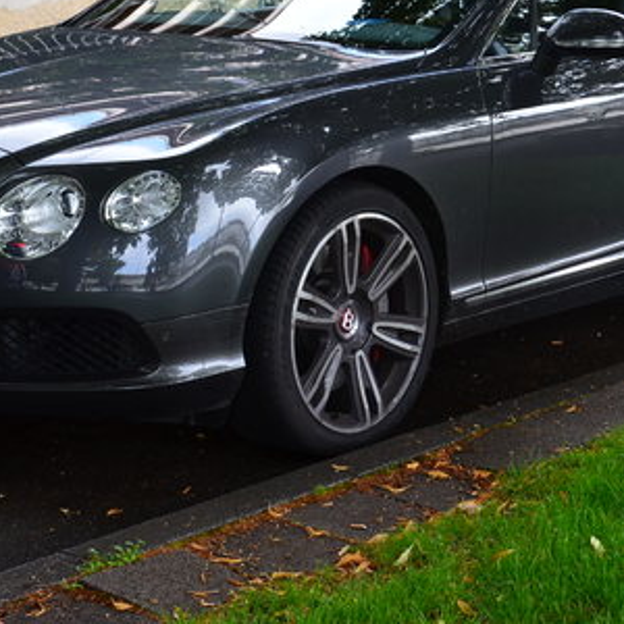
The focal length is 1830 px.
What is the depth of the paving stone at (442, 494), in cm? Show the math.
Endpoints: (402, 494), (472, 494)
Real size: about 17.7 cm
Size in pixels = 472 - 402 = 70 px
Distance = focal length * real size / size in pixels = 1830 * 17.7 / 70 = 462.7 cm
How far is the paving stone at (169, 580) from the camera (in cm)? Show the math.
Endpoints: (91, 587), (225, 569)
Real size: about 29.0 cm
Size in pixels = sqrt((225 - 91)^2 + (587 - 569)^2) = 135 px
Distance = focal length * real size / size in pixels = 1830 * 29.0 / 135 = 393.1 cm
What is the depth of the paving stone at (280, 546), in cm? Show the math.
Endpoints: (230, 550), (349, 542)
Real size: about 27.0 cm
Size in pixels = sqrt((349 - 230)^2 + (550 - 542)^2) = 119 px
Distance = focal length * real size / size in pixels = 1830 * 27.0 / 119 = 415.2 cm
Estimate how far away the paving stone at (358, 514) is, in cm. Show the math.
Endpoints: (297, 525), (411, 503)
Real size: about 28.0 cm
Size in pixels = sqrt((411 - 297)^2 + (525 - 503)^2) = 116 px
Distance = focal length * real size / size in pixels = 1830 * 28.0 / 116 = 441.7 cm
